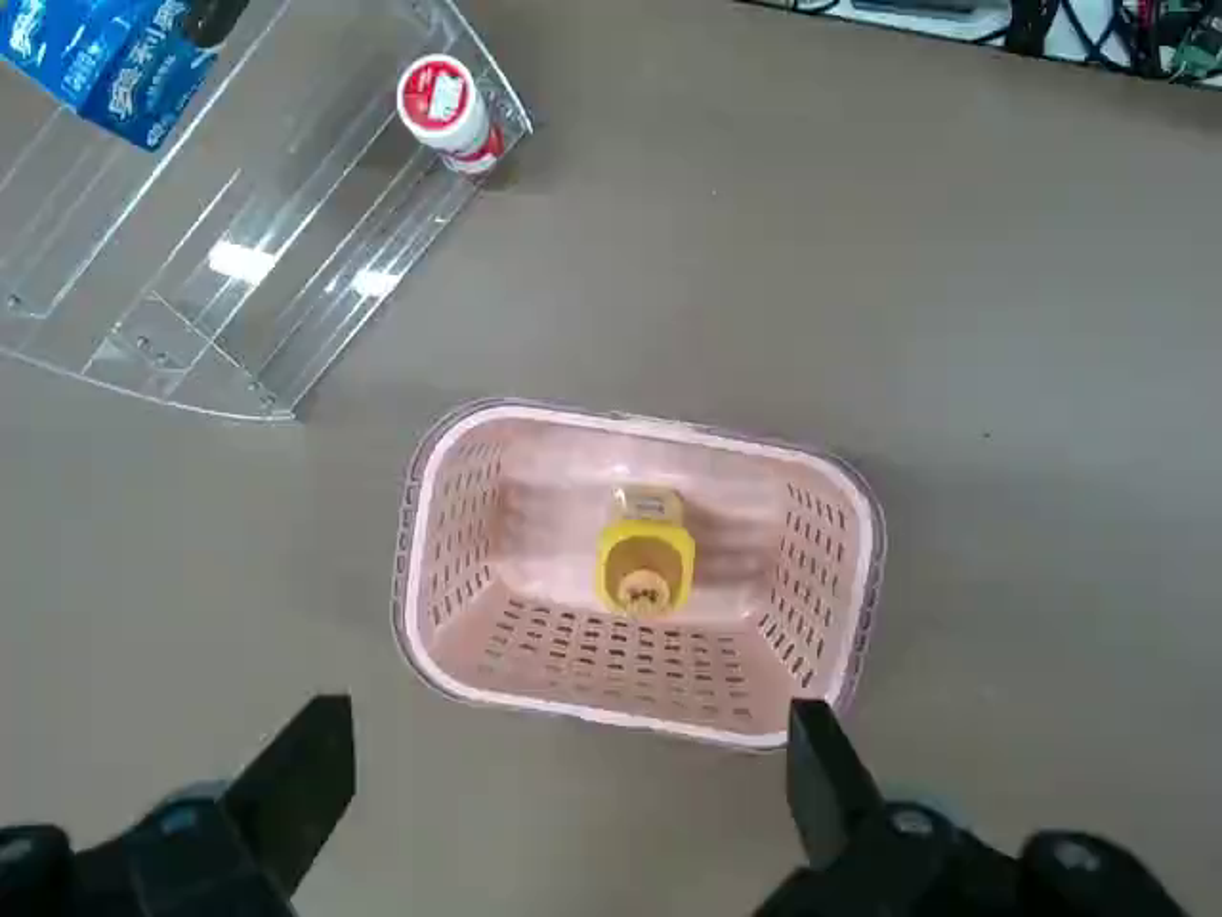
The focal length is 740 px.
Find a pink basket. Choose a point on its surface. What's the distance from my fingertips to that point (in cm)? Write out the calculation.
Where the fingertips would meet: at (574, 709), depth ≈ 15.6 cm
Pink basket: at (503, 625), depth ≈ 57.6 cm
Forward = object depth − fingertip depth = 57.6 − 15.6 = 42.0 cm
Right of the fingertips ≈ -7.8 cm
Down from the fingertips ≈ 7.1 cm
Total distance = √(forward² + right² + down²) = √(42.0² + (-7.8)² + 7.1²) = 43.3 cm
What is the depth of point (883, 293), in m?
0.605
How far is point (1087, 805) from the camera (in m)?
0.654
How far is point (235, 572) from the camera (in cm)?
65.2
